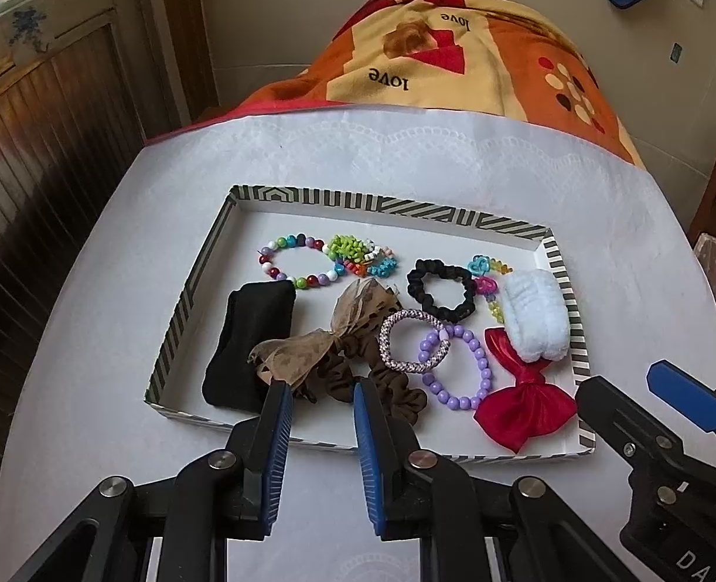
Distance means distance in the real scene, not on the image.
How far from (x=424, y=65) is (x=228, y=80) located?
483 millimetres

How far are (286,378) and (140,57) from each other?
614 mm

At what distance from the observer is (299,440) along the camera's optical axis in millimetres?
210

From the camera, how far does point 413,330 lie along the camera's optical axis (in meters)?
0.296

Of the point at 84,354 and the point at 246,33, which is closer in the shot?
the point at 84,354

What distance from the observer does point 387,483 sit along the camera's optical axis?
73 mm

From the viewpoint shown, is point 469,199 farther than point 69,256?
No

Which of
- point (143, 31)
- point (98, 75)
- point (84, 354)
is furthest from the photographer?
point (143, 31)

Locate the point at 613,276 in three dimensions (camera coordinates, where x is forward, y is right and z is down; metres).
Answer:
(0.357, 0.313, -0.019)

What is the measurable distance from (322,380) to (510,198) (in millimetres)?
284

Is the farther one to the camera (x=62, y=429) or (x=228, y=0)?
(x=228, y=0)

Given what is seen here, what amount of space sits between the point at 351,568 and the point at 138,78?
731 millimetres

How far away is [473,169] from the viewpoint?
0.372 metres

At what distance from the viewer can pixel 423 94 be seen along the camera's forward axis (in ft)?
1.326

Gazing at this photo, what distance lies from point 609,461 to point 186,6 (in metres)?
0.911

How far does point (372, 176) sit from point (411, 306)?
0.490ft

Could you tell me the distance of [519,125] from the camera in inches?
15.27

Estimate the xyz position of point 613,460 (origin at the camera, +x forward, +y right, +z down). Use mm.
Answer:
(236, 234, 147)

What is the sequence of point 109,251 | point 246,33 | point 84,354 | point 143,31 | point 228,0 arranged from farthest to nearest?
point 246,33 > point 228,0 > point 143,31 > point 109,251 > point 84,354

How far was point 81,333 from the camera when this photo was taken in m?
0.261

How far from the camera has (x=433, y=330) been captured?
0.954ft

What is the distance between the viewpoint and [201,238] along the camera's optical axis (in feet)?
1.099

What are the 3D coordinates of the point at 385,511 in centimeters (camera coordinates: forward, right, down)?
(6.7, 0.7, 4.7)
